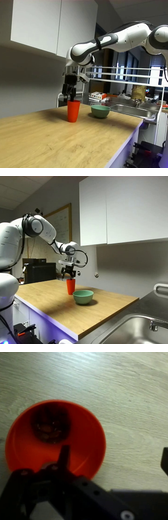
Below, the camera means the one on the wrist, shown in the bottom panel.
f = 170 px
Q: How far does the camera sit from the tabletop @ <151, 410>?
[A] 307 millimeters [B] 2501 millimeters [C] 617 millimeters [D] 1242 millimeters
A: A
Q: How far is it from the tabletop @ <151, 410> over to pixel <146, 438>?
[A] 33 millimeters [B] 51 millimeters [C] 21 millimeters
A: B
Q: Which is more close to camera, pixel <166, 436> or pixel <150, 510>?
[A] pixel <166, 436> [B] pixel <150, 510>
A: B
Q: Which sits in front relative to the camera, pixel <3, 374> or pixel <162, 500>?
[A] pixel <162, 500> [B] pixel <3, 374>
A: A
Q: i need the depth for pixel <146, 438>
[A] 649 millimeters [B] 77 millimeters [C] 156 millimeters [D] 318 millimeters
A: D
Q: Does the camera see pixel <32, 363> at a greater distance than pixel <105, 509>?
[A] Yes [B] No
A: A
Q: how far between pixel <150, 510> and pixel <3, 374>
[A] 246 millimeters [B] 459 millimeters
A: A
